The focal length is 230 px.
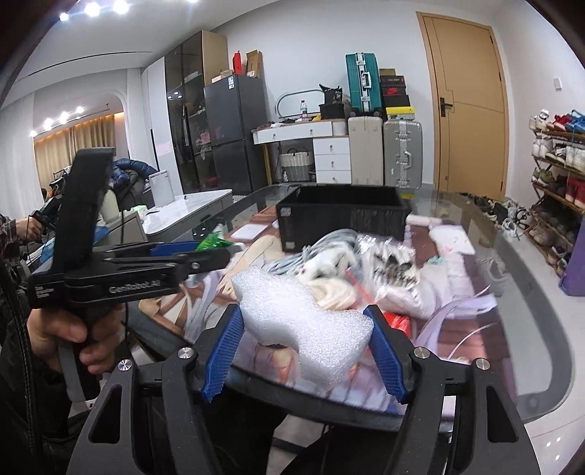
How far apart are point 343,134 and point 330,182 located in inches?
19.22

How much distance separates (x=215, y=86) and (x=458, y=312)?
2793 mm

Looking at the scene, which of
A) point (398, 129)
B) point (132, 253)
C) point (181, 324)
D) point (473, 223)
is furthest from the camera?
point (398, 129)

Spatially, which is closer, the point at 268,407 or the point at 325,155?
the point at 268,407

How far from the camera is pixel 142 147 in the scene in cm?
258.6

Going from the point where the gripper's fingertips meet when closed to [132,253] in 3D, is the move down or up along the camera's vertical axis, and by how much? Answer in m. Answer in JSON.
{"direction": "up", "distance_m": 0.037}

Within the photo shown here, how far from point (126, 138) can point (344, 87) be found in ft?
11.285

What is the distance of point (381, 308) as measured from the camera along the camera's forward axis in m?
0.192

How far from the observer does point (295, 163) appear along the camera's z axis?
7.071 feet

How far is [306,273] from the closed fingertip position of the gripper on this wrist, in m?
0.116

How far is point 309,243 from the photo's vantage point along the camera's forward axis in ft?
1.053

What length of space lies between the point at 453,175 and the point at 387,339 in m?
2.590

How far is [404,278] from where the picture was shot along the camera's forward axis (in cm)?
20.6

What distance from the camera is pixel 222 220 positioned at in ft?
1.675

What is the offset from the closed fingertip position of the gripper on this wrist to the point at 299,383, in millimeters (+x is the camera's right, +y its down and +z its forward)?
(-5, 65, 26)

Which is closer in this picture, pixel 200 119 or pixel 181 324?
pixel 181 324

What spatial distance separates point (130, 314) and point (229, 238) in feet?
0.742

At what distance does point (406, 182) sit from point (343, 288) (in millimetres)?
1909

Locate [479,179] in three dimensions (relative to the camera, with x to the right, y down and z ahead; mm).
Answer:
(1924, -818, 1800)

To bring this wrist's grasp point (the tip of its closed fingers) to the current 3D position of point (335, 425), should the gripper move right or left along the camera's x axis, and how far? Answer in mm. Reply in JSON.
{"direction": "right", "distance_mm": 22}

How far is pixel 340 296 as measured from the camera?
19.5 centimetres

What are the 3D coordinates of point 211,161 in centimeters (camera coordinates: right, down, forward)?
(-117.0, -117.7, 251.5)

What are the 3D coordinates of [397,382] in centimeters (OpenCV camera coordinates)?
(3.3, 4.5, 6.4)

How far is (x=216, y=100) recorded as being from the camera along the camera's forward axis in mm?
1953

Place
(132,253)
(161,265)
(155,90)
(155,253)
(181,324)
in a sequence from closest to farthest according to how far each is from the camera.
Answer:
(161,265) → (132,253) → (155,253) → (181,324) → (155,90)

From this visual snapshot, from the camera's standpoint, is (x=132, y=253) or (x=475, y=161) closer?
(x=132, y=253)

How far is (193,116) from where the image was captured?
7.413 feet
